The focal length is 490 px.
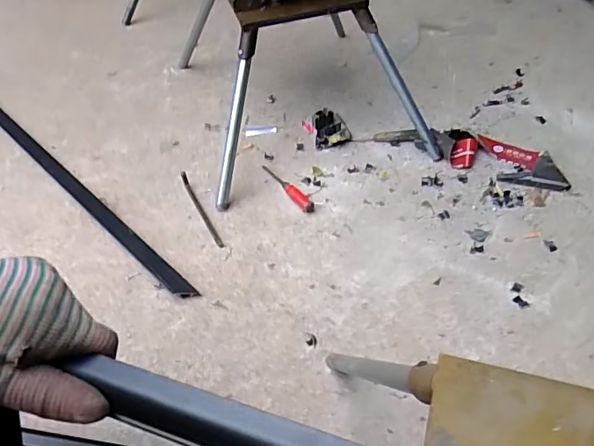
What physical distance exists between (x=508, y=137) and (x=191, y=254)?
30.97 inches

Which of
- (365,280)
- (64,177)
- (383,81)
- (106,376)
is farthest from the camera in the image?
(383,81)

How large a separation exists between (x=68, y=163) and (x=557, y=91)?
126.2 centimetres

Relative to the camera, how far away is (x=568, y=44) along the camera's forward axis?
4.503 ft

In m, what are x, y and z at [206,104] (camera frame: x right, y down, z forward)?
(-0.266, -0.351, 1.466)

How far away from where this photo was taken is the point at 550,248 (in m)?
0.908

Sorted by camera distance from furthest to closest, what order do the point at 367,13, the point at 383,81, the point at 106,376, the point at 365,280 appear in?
the point at 383,81 > the point at 367,13 > the point at 365,280 > the point at 106,376

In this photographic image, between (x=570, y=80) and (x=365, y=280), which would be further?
(x=570, y=80)

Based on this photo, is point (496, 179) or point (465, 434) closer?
point (465, 434)

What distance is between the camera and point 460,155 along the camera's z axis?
3.598 feet

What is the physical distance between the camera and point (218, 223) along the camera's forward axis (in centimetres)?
103.5

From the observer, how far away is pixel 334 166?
3.707 ft

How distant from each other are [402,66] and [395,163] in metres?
0.502

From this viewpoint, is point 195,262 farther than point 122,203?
No

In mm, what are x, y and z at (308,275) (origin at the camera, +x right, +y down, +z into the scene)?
(24, 100, 927)

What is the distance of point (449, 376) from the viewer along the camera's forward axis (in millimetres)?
342

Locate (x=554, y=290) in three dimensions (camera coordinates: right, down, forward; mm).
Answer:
(459, 121, 843)

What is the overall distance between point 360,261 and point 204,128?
0.542 meters

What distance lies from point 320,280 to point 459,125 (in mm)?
574

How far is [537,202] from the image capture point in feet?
3.265

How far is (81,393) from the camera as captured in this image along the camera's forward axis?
29.3cm

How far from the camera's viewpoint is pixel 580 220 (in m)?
0.951

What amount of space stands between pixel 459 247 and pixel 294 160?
0.453m
